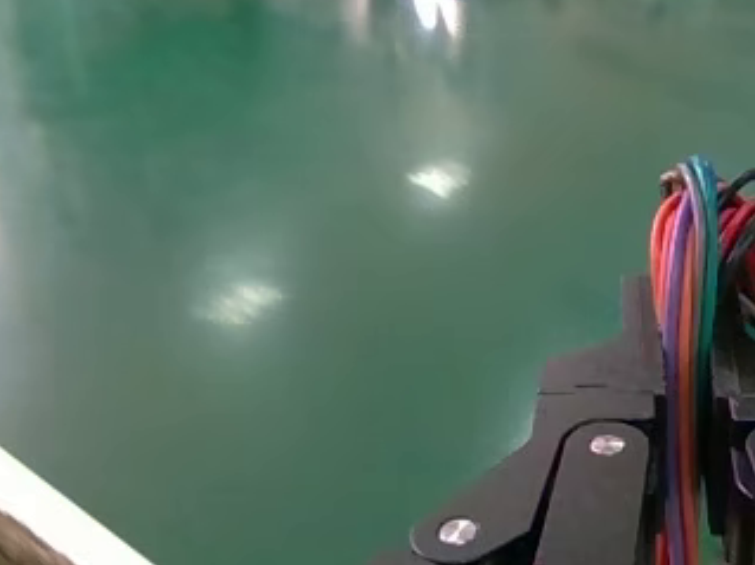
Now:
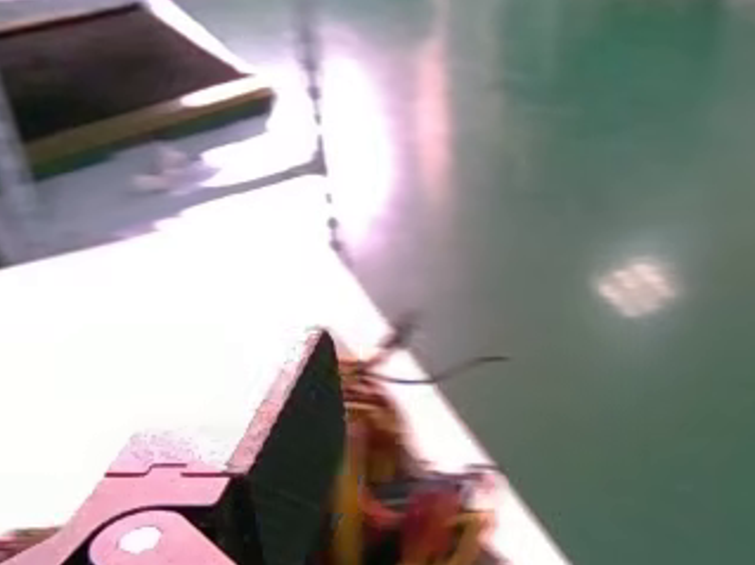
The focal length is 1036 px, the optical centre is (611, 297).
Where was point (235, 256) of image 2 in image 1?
out of view
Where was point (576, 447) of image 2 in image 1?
[165, 458]
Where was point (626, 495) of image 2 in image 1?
[225, 491]
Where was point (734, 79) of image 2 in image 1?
[284, 73]
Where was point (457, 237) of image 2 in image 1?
out of view
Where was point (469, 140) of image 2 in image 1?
out of view
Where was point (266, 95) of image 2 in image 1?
out of view
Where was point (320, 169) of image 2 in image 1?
out of view
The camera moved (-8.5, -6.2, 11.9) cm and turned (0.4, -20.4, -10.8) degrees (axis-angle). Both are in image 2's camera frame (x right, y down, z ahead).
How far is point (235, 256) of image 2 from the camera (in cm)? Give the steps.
In image 1: out of view, so can't triangulate
Estimated depth ≈ 105.2 cm
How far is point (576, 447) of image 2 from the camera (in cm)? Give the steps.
In image 1: (165, 458)
Lens distortion: small
Without the rotation = (165, 458) rotated by (-0.4, 20.4, 10.8) degrees = (536, 405)
Shift in y = 405 - 447 = -42 px
Pixels from centre = 405 - 297 = 108 px
Depth = (focal length × move down - pixels from centre × move ahead) / shift = (1036 × (-6.2) - 108 × 11.9) / (-42) = (-6423.2 - 1285.2) / (-42) = -7708.4 / (-42) = 183.5 cm
